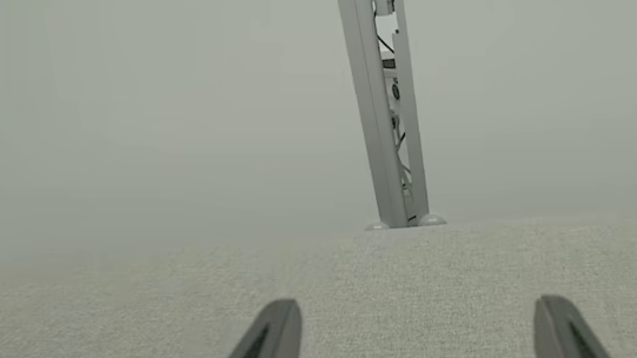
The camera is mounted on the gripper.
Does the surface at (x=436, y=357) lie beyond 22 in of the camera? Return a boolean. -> False
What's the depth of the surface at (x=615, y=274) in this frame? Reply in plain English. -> The depth of the surface at (x=615, y=274) is 12.6 in.
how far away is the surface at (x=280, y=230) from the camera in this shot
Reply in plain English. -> The photo places the surface at (x=280, y=230) at a depth of 31.5 in.
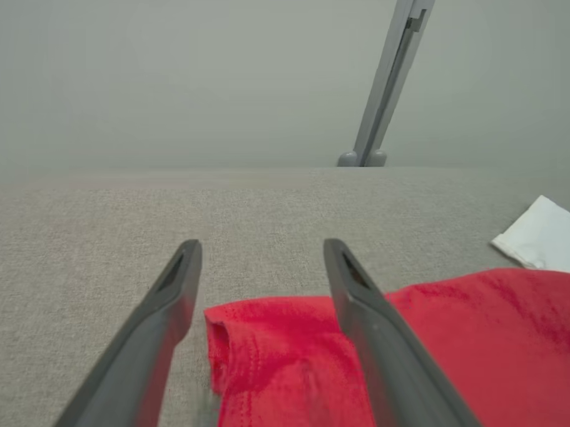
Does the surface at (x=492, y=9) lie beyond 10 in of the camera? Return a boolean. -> True
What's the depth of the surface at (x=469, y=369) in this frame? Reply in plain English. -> The depth of the surface at (x=469, y=369) is 6.7 in.
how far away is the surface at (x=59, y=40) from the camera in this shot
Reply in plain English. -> The photo places the surface at (x=59, y=40) at a depth of 17.5 in.
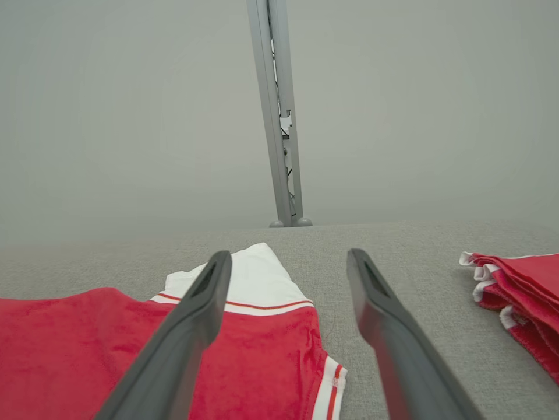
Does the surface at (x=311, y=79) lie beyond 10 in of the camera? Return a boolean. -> True
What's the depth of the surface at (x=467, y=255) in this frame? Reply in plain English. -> The depth of the surface at (x=467, y=255) is 11.0 in.
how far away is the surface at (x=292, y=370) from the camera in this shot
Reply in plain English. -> The photo places the surface at (x=292, y=370) at a depth of 7.9 in.
